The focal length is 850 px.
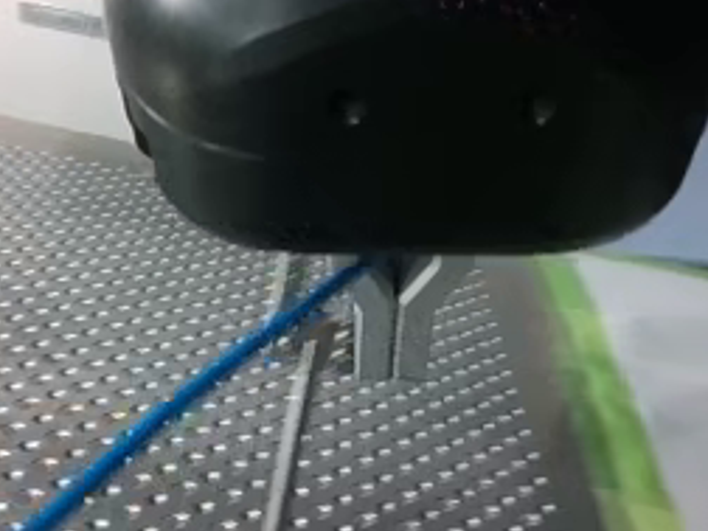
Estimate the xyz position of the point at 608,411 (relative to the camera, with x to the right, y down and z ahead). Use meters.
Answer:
(0.149, 0.086, 0.500)

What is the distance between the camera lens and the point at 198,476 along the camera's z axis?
37.3 centimetres

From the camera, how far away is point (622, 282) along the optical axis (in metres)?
0.696

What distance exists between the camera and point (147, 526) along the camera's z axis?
340 millimetres

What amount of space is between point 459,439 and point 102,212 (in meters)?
0.308

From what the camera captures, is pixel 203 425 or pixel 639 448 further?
pixel 639 448

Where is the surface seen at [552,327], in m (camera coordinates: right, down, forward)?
(0.135, 0.042, 0.586)

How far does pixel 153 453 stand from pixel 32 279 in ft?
0.548

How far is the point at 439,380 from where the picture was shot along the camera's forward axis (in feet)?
1.611

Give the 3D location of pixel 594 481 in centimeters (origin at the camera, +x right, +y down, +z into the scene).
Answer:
(12.3, 11.1, 43.5)

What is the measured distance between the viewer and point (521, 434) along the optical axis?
463mm

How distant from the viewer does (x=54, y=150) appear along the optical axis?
67.9cm

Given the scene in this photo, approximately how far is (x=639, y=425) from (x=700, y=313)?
0.217 meters

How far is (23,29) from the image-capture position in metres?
1.140

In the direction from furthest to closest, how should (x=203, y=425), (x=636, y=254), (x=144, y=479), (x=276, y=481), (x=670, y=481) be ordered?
(x=636, y=254), (x=670, y=481), (x=203, y=425), (x=144, y=479), (x=276, y=481)

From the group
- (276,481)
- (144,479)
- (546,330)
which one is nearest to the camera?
(276,481)

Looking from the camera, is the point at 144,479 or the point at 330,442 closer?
the point at 144,479

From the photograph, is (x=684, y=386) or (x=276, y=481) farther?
(x=684, y=386)

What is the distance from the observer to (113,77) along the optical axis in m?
1.165

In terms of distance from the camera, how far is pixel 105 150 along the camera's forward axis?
27.63 inches

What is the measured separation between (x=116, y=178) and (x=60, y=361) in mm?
255

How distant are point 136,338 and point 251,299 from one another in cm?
8.9
